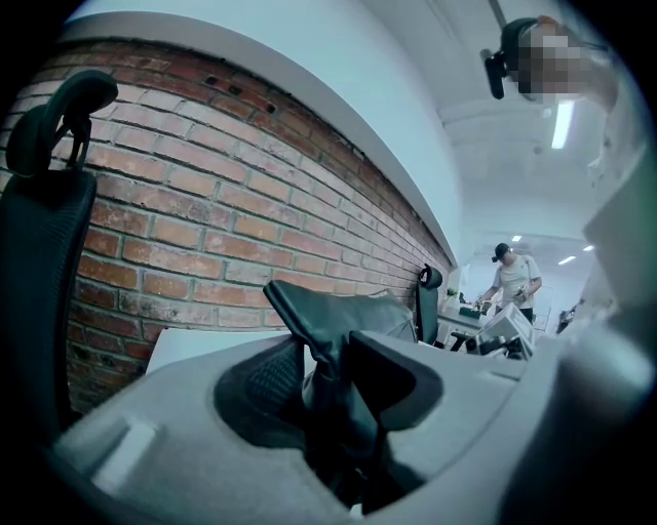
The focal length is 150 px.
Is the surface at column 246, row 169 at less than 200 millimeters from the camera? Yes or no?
no
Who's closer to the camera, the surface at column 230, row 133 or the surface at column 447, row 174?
surface at column 230, row 133
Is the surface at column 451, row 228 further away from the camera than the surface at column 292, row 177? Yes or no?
yes
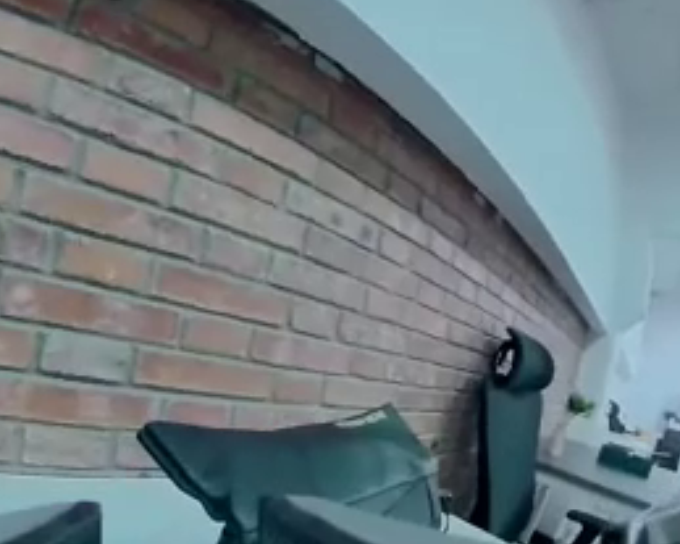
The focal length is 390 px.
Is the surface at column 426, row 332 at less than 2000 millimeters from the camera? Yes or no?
yes
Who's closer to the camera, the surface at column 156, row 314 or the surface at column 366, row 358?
surface at column 156, row 314
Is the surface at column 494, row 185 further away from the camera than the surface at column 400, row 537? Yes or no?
yes
